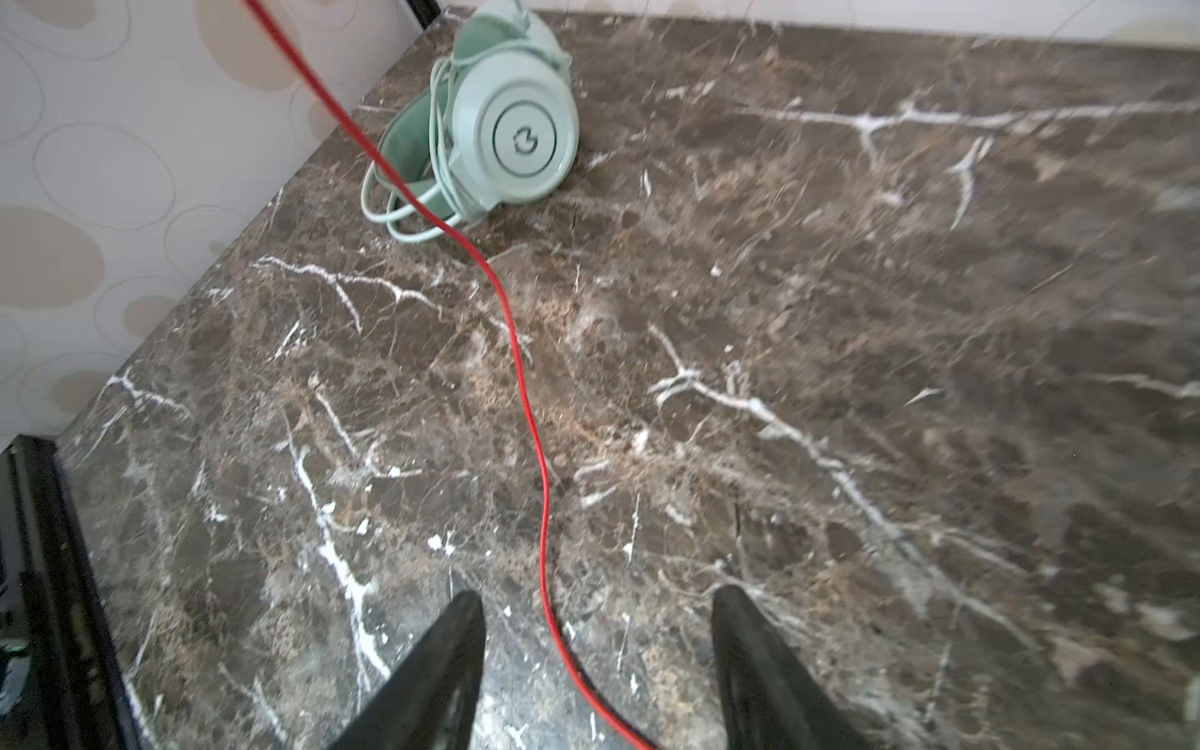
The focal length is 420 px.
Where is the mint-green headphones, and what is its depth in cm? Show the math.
Location: (481, 144)
Edges: (428, 206), (559, 46)
Span in pixels = sqrt((559 - 428)^2 + (206 - 46)^2) = 207 px
Actual span: about 15.3 cm
Distance = focal length * actual span / span in pixels = 420 * 15.3 / 207 = 31.0 cm
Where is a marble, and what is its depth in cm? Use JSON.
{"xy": [852, 274], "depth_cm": 25.9}
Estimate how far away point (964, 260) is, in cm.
24.1
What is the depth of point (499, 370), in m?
0.314
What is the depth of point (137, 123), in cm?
47.2
